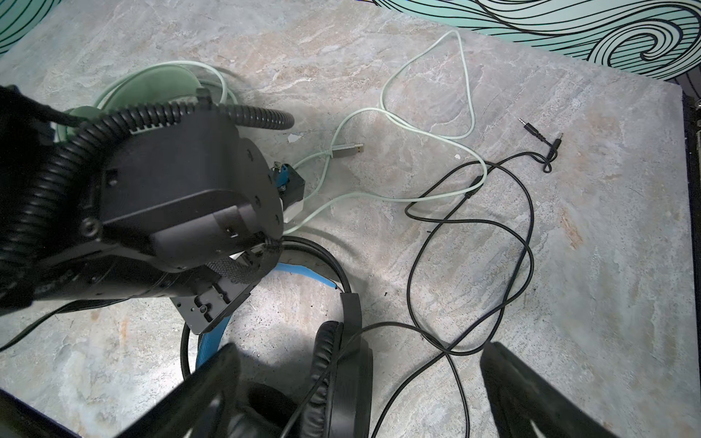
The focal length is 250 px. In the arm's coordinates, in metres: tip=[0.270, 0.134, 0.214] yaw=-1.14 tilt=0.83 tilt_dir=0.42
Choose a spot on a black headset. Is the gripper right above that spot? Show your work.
Black headset: at (334, 415)
Where the gripper would land: (357, 330)
Gap right in the image ≈ -0.019 m
Gap up in the image ≈ -0.055 m
Image right, in the arm's axes = (cos(yaw), sin(yaw)) = (cos(-1.14), sin(-1.14)) = (0.418, -0.909)
Image up, in the arm's axes = (-sin(yaw), cos(yaw)) = (0.909, 0.418)
Move = gap right · image right + gap up · image up = -0.019 · (0.418, -0.909) + (-0.055) · (0.909, 0.418) = (-0.058, -0.006) m
Goal = tip + move = (0.270, 0.134) + (-0.058, -0.006) = (0.212, 0.128) m
Length of the move = √((-0.058)² + (-0.006)²) = 0.058 m
Lined up (within 0.02 m)? 0.058 ≥ 0.02, so no
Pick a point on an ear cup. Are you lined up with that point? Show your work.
Ear cup: at (312, 422)
Where the gripper would land: (357, 330)
Gap right in the image ≈ -0.036 m
Gap up in the image ≈ -0.061 m
Image right, in the arm's axes = (cos(yaw), sin(yaw)) = (cos(-1.14), sin(-1.14)) = (0.418, -0.909)
Image up, in the arm's axes = (-sin(yaw), cos(yaw)) = (0.909, 0.418)
Move = gap right · image right + gap up · image up = -0.036 · (0.418, -0.909) + (-0.061) · (0.909, 0.418) = (-0.070, 0.007) m
Goal = tip + move = (0.270, 0.134) + (-0.070, 0.007) = (0.200, 0.141) m
Length of the move = √((-0.070)² + 0.007²) = 0.070 m
Lined up (within 0.02 m)? 0.070 ≥ 0.02, so no
